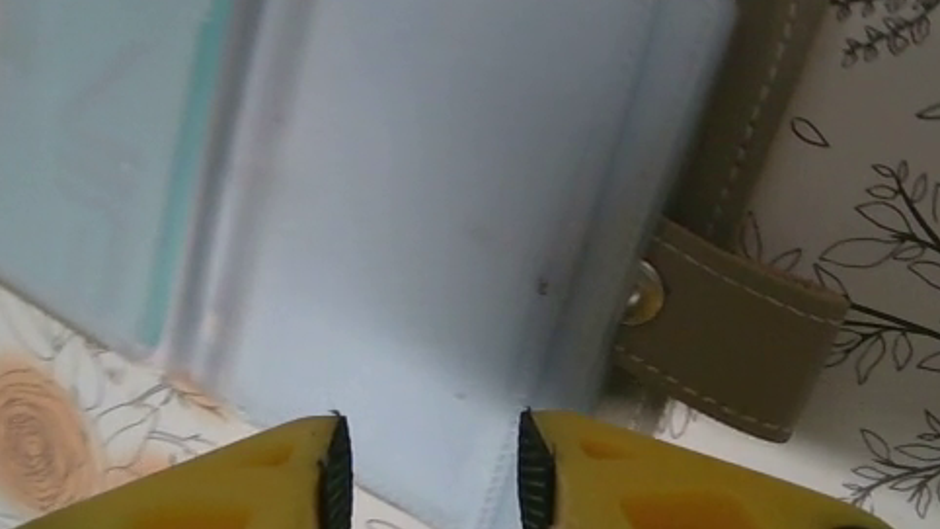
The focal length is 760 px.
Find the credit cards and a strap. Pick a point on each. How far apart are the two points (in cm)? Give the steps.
Credit cards: at (451, 188), depth ~ 11.5 cm
Strap: at (734, 325), depth ~ 9.9 cm
Gap across the image ~ 4.0 cm
Depth gap = 11.5 - 9.9 = 1.6 cm
Distance = sqrt(gap across the image**2 + depth gap**2) = sqrt(4.0**2 + 1.6**2) = 4.3 cm
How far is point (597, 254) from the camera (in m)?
0.106
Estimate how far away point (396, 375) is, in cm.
12.4
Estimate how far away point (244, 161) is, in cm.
13.1
